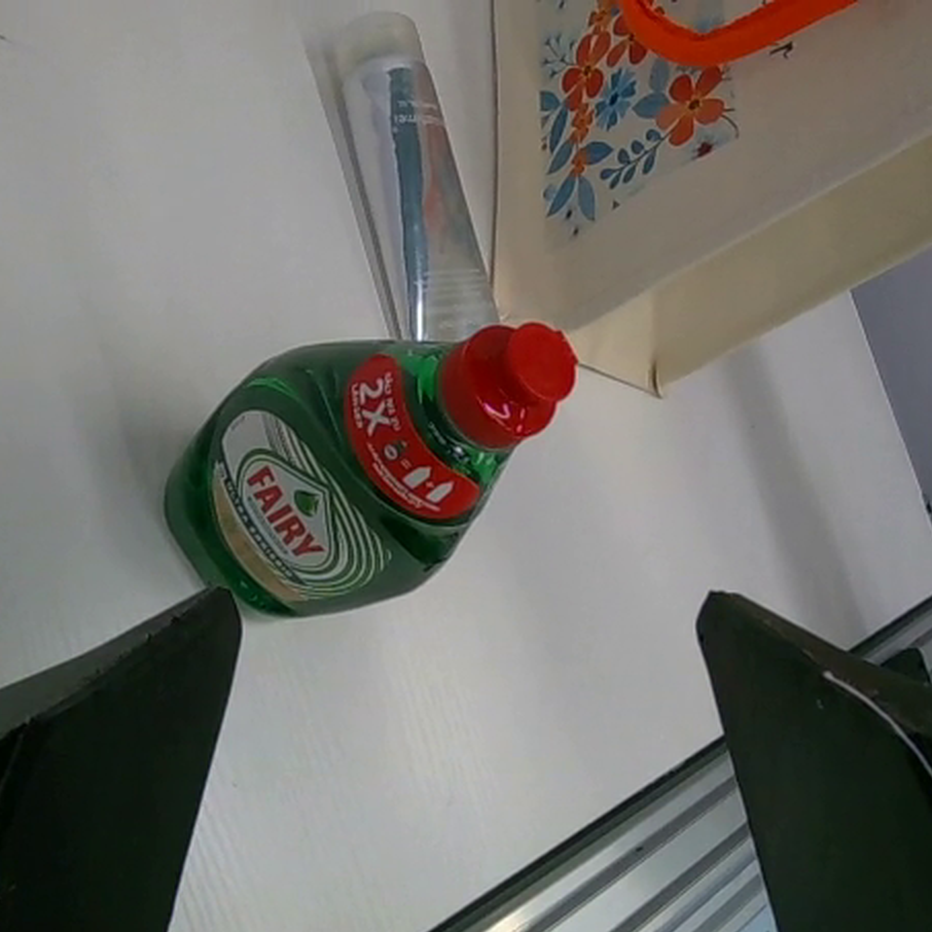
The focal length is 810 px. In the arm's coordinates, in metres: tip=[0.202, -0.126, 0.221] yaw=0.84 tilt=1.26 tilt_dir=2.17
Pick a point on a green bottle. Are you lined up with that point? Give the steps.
Green bottle: at (340, 474)
Where the gripper would land if lowered vertically: (154, 683)
Offset right in the picture ≈ 0.011 m
Offset up in the picture ≈ 0.051 m
Picture right, in the arm's axes = (cos(yaw), sin(yaw)) = (cos(0.84), sin(0.84)) = (0.667, 0.745)
Picture up, in the arm's axes = (-sin(yaw), cos(yaw)) = (-0.745, 0.667)
Move = offset right · picture right + offset up · picture up = 0.011 · (0.667, 0.745) + 0.051 · (-0.745, 0.667) = (-0.031, 0.042) m
Target = tip + move = (0.202, -0.126) + (-0.031, 0.042) = (0.171, -0.084) m
Distance to move = √((-0.031)² + 0.042²) = 0.052 m
Lined up (within 0.02 m)? 0.052 ≥ 0.02, so no
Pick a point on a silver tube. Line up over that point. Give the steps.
Silver tube: at (435, 276)
Where the gripper would land if lowered vertically: (154, 683)
Offset right in the picture ≈ 0.112 m
Offset up in the picture ≈ 0.218 m
Picture right, in the arm's axes = (cos(yaw), sin(yaw)) = (cos(0.84), sin(0.84)) = (0.667, 0.745)
Picture up, in the arm's axes = (-sin(yaw), cos(yaw)) = (-0.745, 0.667)
Move = offset right · picture right + offset up · picture up = 0.112 · (0.667, 0.745) + 0.218 · (-0.745, 0.667) = (-0.088, 0.229) m
Target = tip + move = (0.202, -0.126) + (-0.088, 0.229) = (0.114, 0.103) m
Distance to move = √((-0.088)² + 0.229²) = 0.245 m
Lined up already (within 0.02 m)? 0.245 ≥ 0.02, so no
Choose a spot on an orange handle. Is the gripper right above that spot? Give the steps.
Orange handle: at (756, 31)
Where the gripper would land if lowered vertically: (154, 683)
Offset right in the picture ≈ 0.181 m
Offset up in the picture ≈ 0.294 m
Picture right, in the arm's axes = (cos(yaw), sin(yaw)) = (cos(0.84), sin(0.84)) = (0.667, 0.745)
Picture up, in the arm's axes = (-sin(yaw), cos(yaw)) = (-0.745, 0.667)
Move = offset right · picture right + offset up · picture up = 0.181 · (0.667, 0.745) + 0.294 · (-0.745, 0.667) = (-0.098, 0.331) m
Target = tip + move = (0.202, -0.126) + (-0.098, 0.331) = (0.104, 0.205) m
Distance to move = √((-0.098)² + 0.331²) = 0.345 m
Lined up (within 0.02 m)? 0.345 ≥ 0.02, so no
